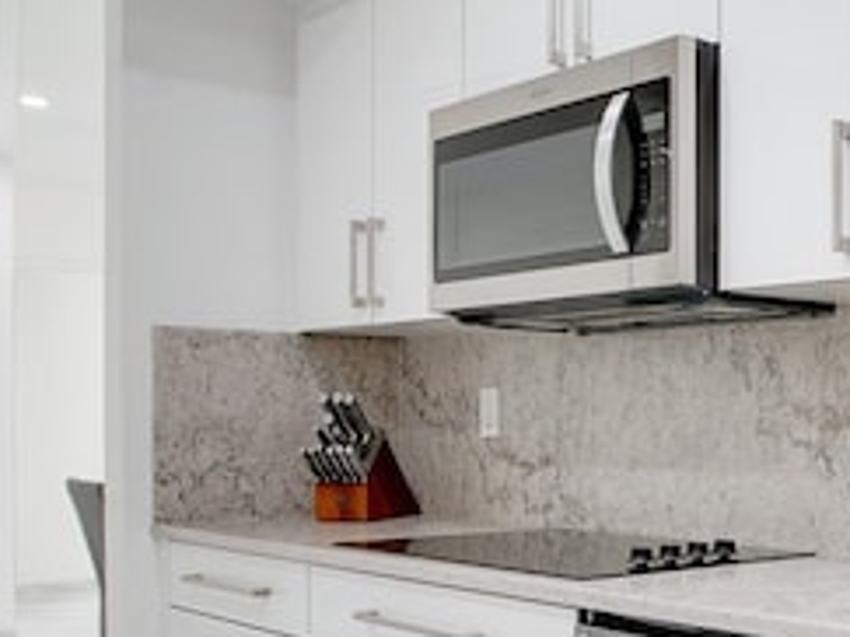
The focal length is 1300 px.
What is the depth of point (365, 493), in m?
3.143
